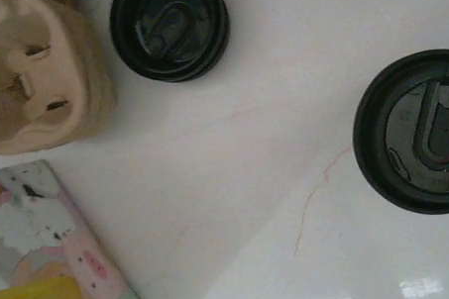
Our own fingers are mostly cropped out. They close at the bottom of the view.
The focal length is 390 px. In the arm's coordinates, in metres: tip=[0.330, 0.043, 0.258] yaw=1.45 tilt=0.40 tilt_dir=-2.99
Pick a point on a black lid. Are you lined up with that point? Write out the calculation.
Black lid: at (437, 132)
Going straight down, the gripper lands at: (305, 176)
Offset right in the image: about 0.071 m
Offset up in the image: about 0.040 m
Image right, in the arm's axes = (cos(yaw), sin(yaw)) = (cos(1.45), sin(1.45)) = (0.121, 0.993)
Image up, in the arm's axes = (-sin(yaw), cos(yaw)) = (-0.993, 0.121)
Move = offset right * image right + offset up * image up = 0.071 * (0.121, 0.993) + 0.040 * (-0.993, 0.121) = (-0.031, 0.075) m
Target = tip + move = (0.330, 0.043) + (-0.031, 0.075) = (0.299, 0.118) m
Length of the move = sqrt((-0.031)^2 + 0.075^2) = 0.081 m
Lined up (within 0.02 m)? 0.081 >= 0.02, so no
